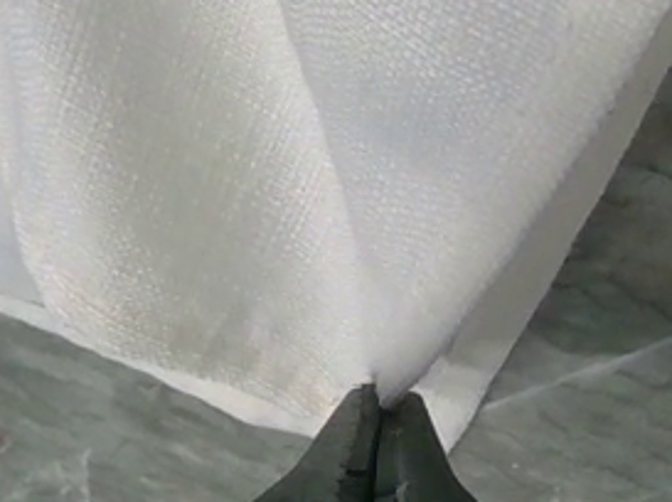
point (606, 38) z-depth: 112 millimetres
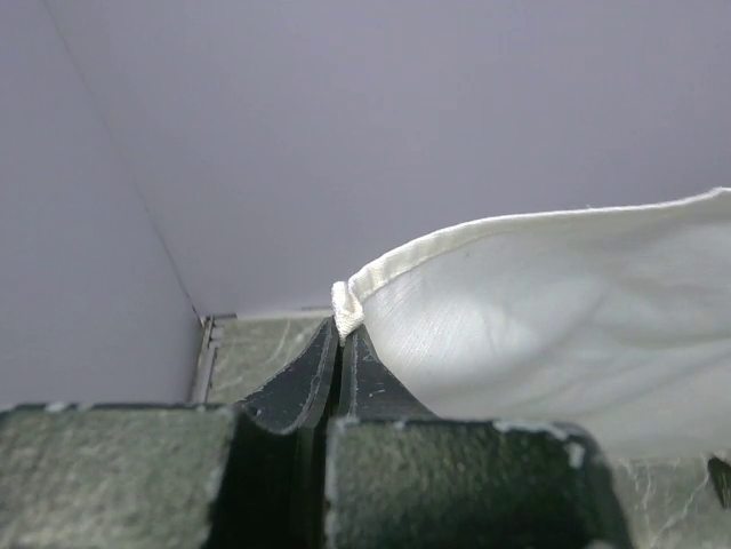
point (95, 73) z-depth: 479 millimetres
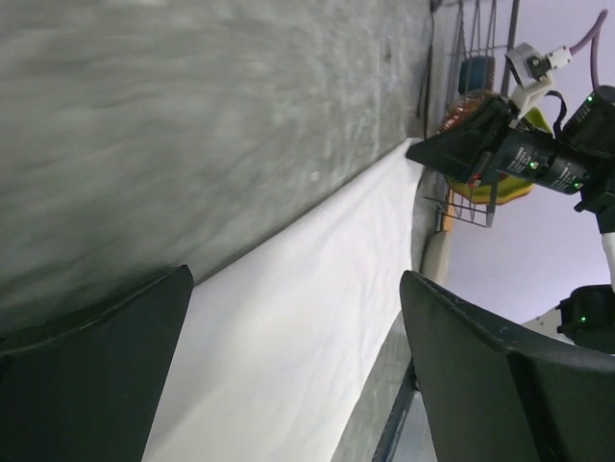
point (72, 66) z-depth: 105 millimetres
